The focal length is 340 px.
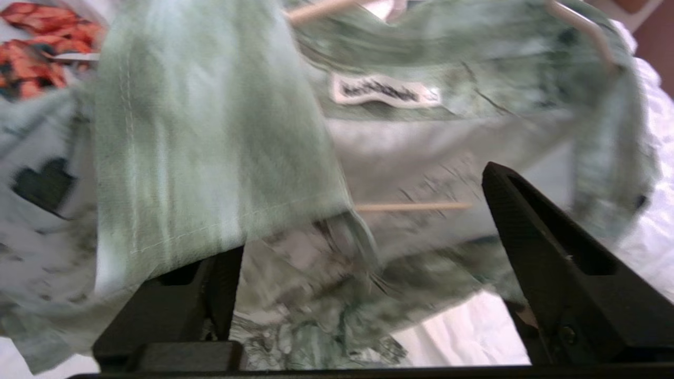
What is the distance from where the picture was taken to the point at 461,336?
65.4 cm

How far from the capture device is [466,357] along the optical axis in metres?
0.629

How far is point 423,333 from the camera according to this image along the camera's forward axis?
2.084 feet

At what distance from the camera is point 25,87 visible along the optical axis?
66.4cm

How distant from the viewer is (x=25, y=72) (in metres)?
0.670

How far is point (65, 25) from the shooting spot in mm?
765

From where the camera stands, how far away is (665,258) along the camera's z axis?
83.7cm
